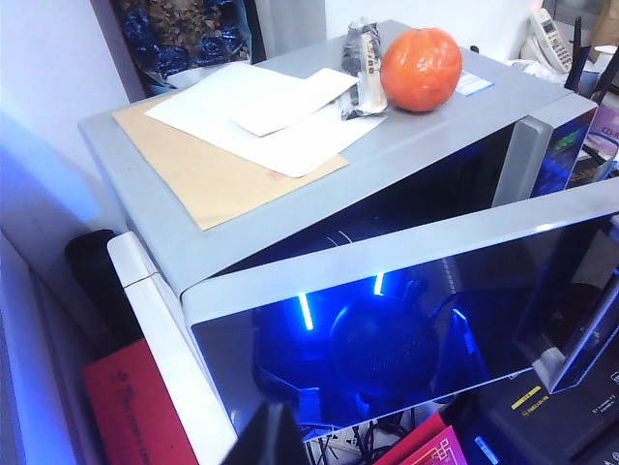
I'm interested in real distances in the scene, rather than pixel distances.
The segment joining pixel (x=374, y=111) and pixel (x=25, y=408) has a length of 20 inches.
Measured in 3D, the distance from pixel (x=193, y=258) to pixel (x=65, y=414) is 18 inches.
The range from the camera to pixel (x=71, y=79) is 29 inches.
